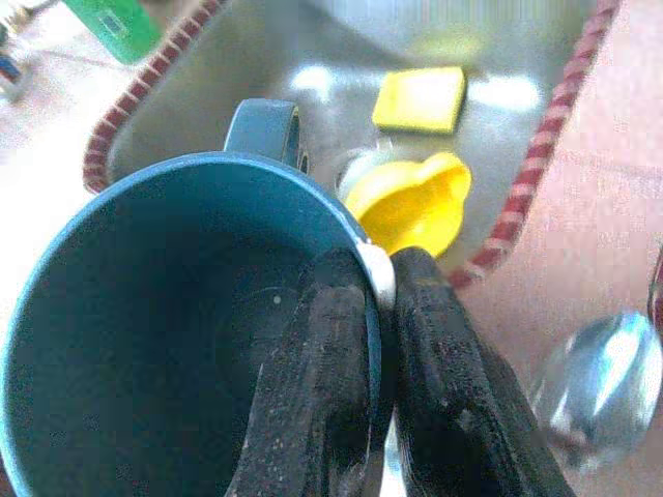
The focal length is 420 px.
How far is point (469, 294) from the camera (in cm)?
22.0
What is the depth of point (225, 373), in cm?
11.9
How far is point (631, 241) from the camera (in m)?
0.20
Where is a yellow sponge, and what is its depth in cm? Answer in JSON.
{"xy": [420, 98], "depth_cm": 45.6}
